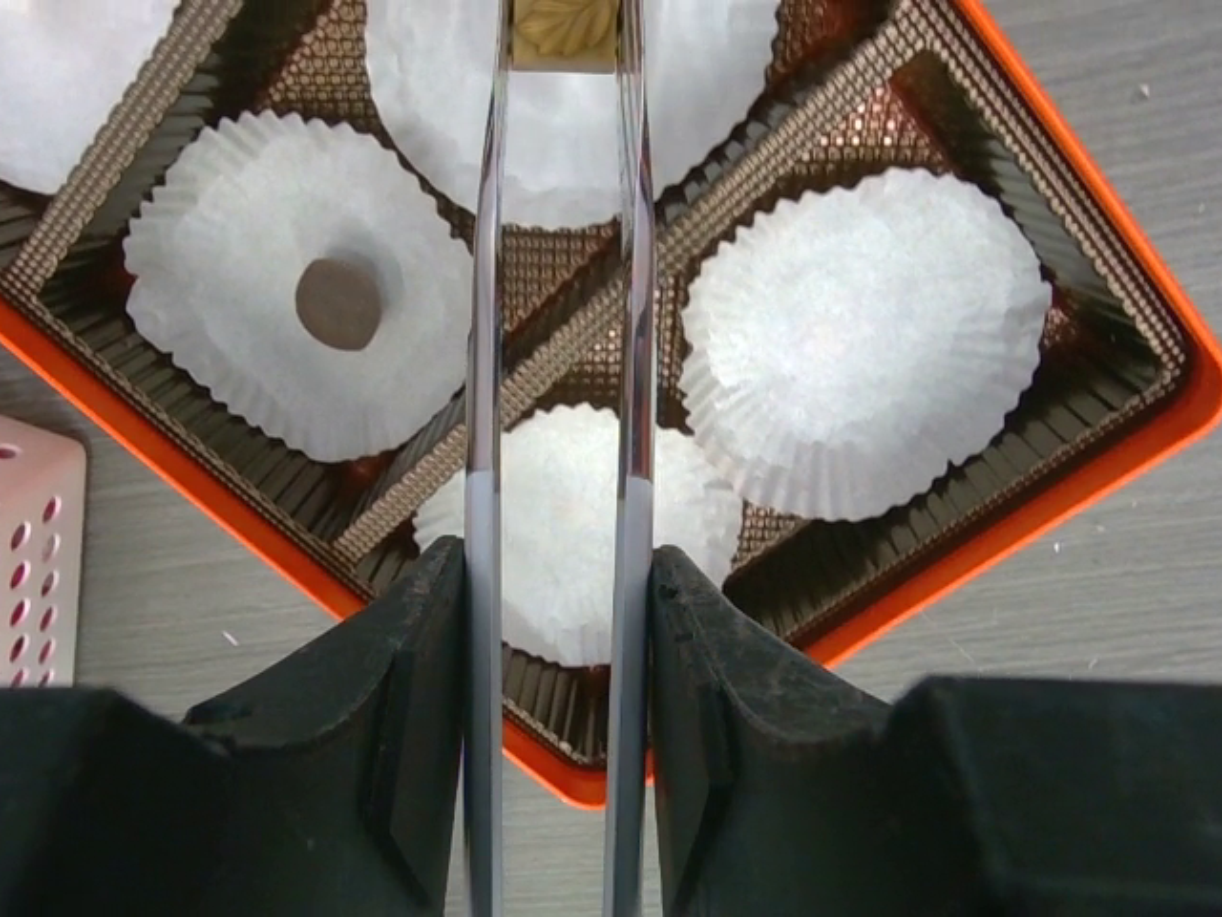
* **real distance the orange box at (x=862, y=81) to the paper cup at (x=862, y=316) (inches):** 2.8
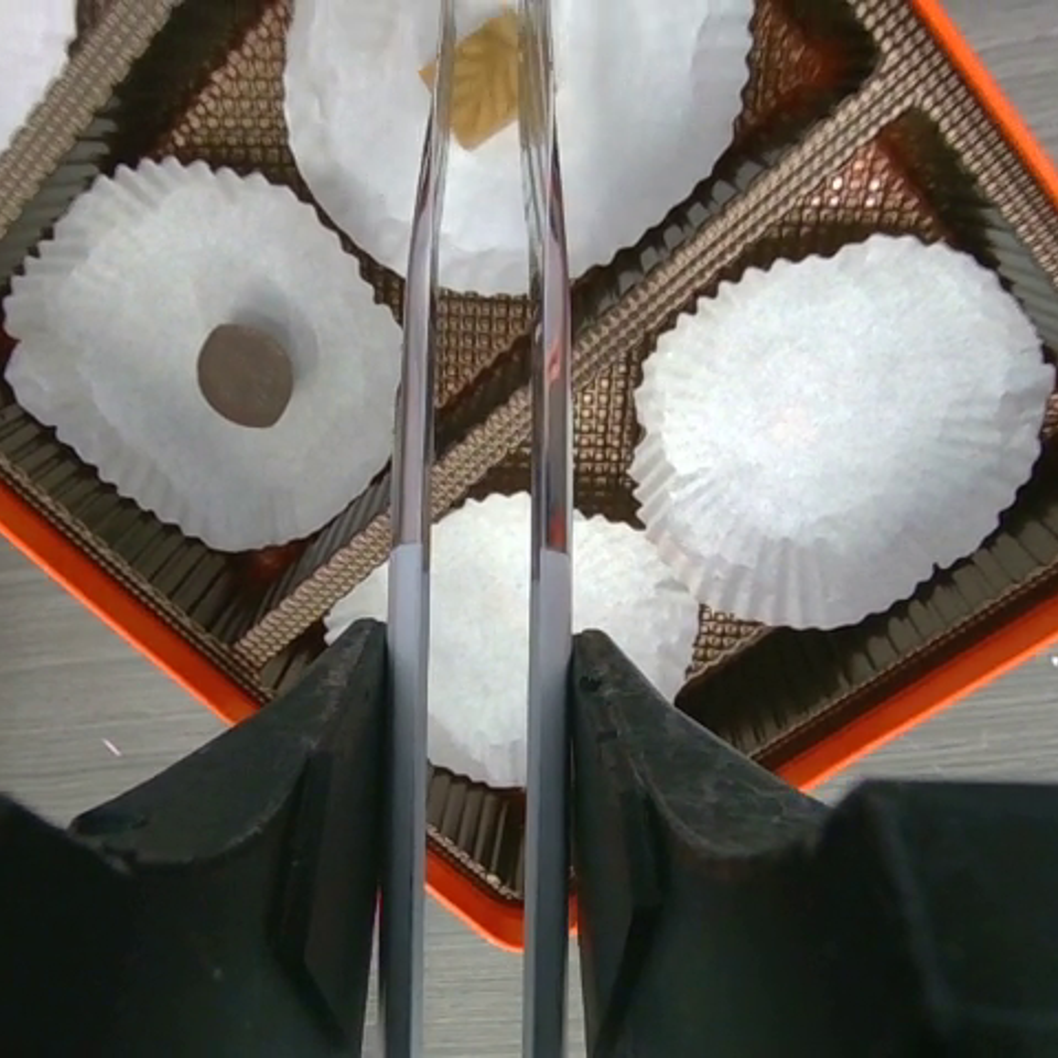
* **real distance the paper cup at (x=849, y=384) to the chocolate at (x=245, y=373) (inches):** 5.7
